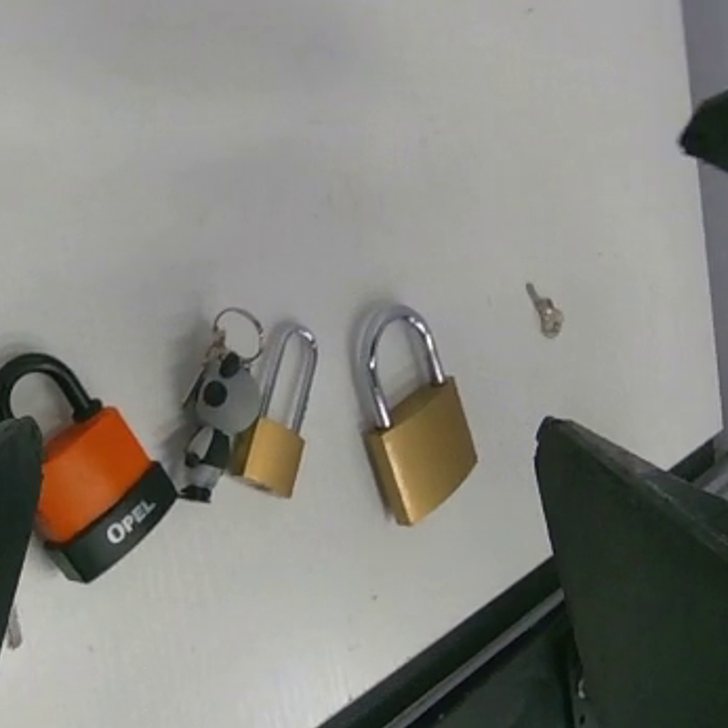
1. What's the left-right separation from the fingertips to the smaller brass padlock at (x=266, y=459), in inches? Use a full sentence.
Centering the tool tip on the smaller brass padlock at (x=266, y=459) calls for a sideways translation of 0.4 in left.
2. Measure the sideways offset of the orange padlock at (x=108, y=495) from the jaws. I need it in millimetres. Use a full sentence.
Compared with the fingertips, the orange padlock at (x=108, y=495) sits off to the side by 59 mm left.
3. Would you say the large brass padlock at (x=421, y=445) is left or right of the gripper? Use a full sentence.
To bring the tool in line with the large brass padlock at (x=421, y=445), nudge it right.
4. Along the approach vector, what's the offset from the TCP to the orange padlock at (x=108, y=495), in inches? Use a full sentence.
Looking down the gripper's axis, the fingertips are behind the orange padlock at (x=108, y=495) by 1.9 in.
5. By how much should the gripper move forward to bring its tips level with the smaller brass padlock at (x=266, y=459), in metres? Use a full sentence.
Along where the gripper points, the separation between its tips and the smaller brass padlock at (x=266, y=459) is 0.092 m.
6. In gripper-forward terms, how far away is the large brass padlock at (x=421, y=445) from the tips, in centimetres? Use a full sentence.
The large brass padlock at (x=421, y=445) lies ahead of the gripper tips, along the gripper axis, by 13.1 cm.
